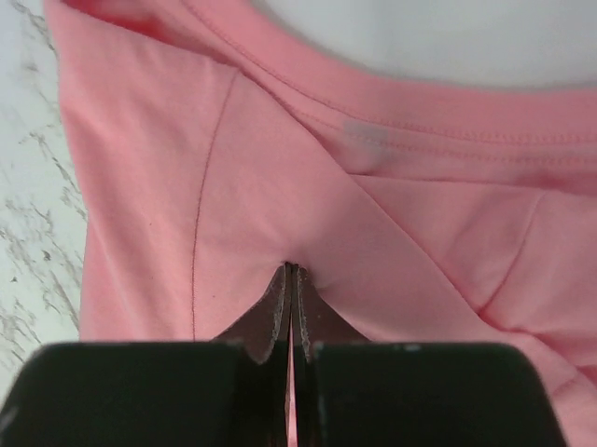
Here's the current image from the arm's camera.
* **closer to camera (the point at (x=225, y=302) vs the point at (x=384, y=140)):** the point at (x=384, y=140)
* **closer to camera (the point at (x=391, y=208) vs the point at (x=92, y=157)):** the point at (x=391, y=208)
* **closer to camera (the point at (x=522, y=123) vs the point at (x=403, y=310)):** the point at (x=522, y=123)
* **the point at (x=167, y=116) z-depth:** 148 mm
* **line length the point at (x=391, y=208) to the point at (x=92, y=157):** 130 mm
